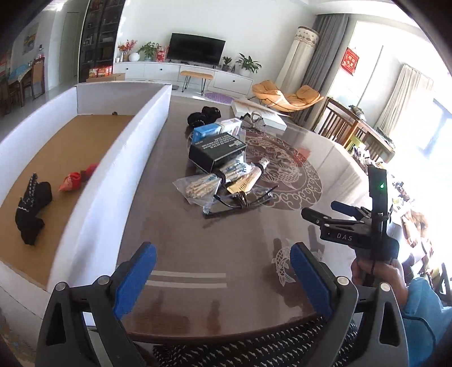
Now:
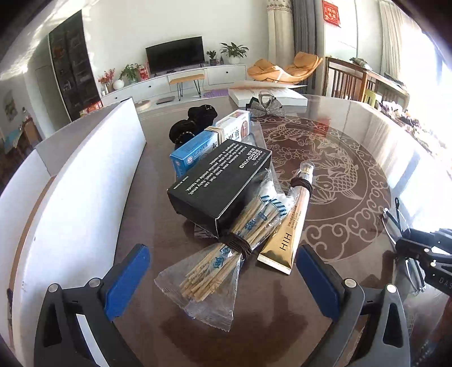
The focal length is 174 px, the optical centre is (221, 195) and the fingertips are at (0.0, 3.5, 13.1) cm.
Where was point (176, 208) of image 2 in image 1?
[190, 155]
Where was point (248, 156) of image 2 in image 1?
[234, 143]
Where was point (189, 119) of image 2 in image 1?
[202, 113]
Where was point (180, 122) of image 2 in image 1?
[197, 113]
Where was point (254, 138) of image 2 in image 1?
[239, 137]
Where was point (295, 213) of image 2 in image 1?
[250, 176]
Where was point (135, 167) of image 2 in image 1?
[159, 130]
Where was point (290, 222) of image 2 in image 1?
[247, 179]
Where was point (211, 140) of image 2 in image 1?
[217, 129]
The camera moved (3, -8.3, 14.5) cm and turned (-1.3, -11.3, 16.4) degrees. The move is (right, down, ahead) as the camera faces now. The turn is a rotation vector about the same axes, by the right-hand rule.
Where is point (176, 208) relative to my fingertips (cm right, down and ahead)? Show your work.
In image 1: (190, 155)
Lens distortion: small
Corrected for the turn = (190, 155) rotated by (1.3, 11.3, -16.4) degrees = (214, 157)
Shift in y = 157 - 208 = -51 px
Pixels from centre = 157 - 195 = -38 px
Depth = (focal length * move down - pixels from centre * move ahead) / shift = (174 * (-8.3) - (-38) * 14.5) / (-51) = (-1444.2 - (-551)) / (-51) = -893.2 / (-51) = 17.5 cm
Right of the camera = (x - centre x) * depth / focal length = (176 - 221) * 17.5 / 174 = -4.5 cm
Down from the camera = (y - centre y) * depth / focal length = (208 - 195) * 17.5 / 174 = 1.3 cm
From the fingertips = (right, down, depth) - fingertips = (-4.5, 1.3, 17.5) - (0.0, 3.5, 13.1) = (-4.5, -2.2, 4.4) cm
Between the fingers? no
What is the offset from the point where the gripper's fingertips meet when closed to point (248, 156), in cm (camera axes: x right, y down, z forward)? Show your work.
In image 1: (234, 143)
Lens distortion: too large to triangulate
Depth by eye ~ 17.8 cm
Right of the camera = (x - centre x) * depth / focal length = (248 - 221) * 17.8 / 174 = 2.8 cm
Down from the camera = (y - centre y) * depth / focal length = (156 - 195) * 17.8 / 174 = -4.0 cm
From the fingertips = (right, down, depth) - fingertips = (2.8, -4.0, 17.8) - (0.0, 3.5, 13.1) = (2.8, -7.5, 4.7) cm
Between the fingers? no
